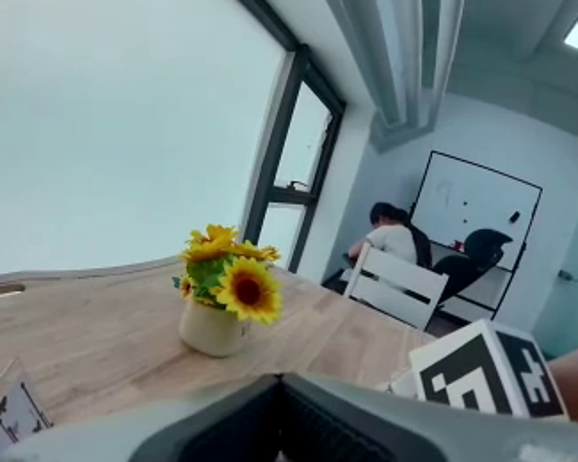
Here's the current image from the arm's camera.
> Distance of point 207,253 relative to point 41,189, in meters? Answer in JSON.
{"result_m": 0.632}
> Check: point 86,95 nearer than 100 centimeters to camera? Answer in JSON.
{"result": true}
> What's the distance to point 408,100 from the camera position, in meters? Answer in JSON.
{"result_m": 2.153}
